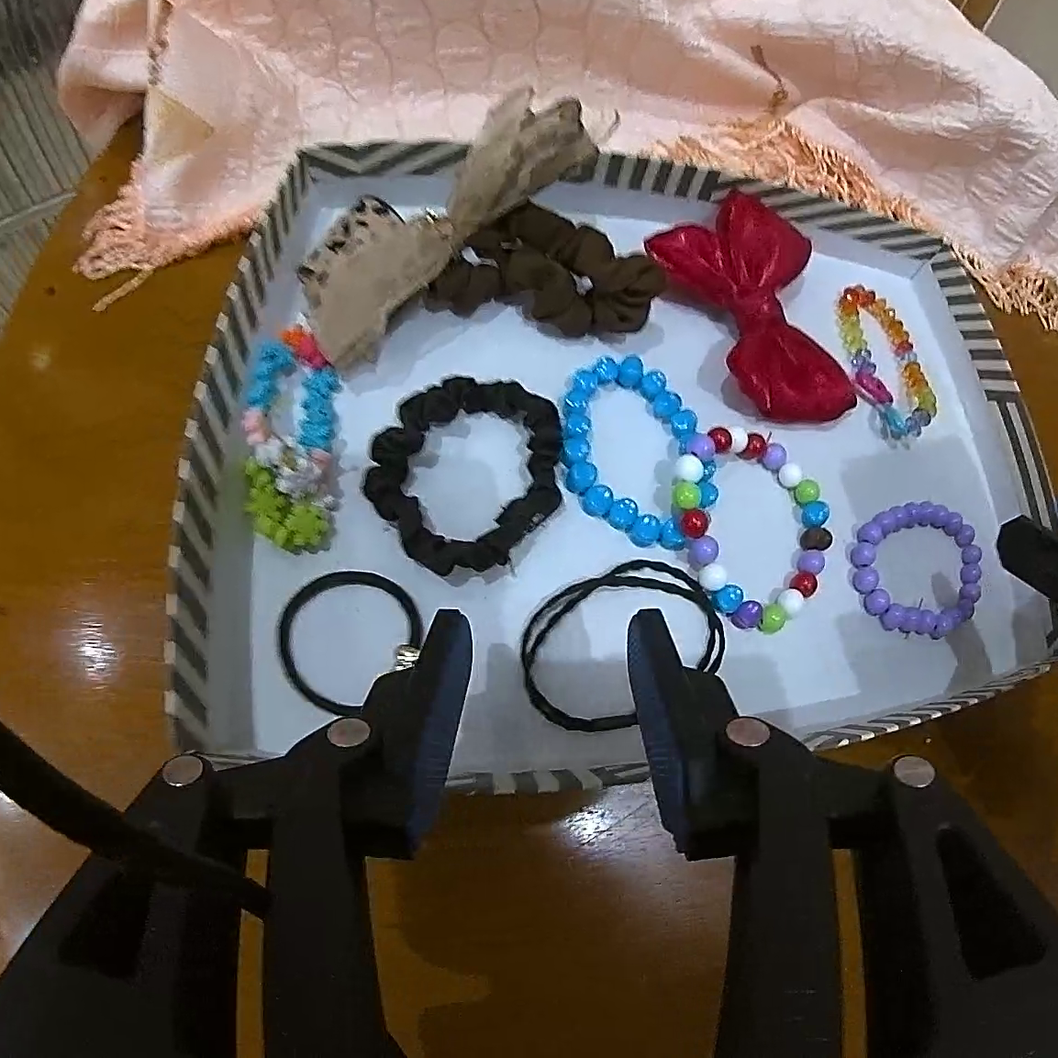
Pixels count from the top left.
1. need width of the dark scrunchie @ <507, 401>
roughly 6 cm
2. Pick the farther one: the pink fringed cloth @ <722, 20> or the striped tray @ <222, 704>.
the pink fringed cloth
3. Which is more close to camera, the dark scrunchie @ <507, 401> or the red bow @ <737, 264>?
the dark scrunchie
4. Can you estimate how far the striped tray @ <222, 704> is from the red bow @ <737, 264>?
roughly 24 cm
